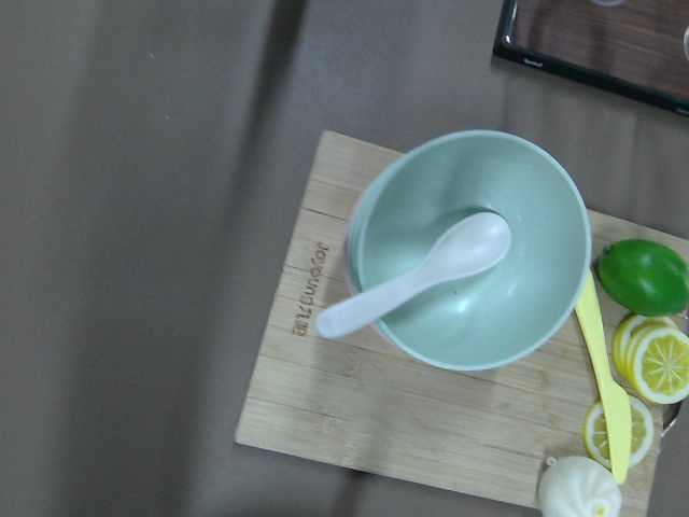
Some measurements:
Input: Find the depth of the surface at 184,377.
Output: 36.2 centimeters
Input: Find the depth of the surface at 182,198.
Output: 37.0 centimeters
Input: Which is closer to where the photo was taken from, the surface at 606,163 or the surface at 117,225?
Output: the surface at 117,225
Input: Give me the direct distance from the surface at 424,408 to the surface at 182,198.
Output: 24.0 centimeters
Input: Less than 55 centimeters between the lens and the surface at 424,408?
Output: yes
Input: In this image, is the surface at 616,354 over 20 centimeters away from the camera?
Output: yes
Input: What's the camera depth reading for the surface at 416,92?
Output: 40.0 centimeters
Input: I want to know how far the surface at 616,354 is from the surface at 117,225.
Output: 39.6 centimeters
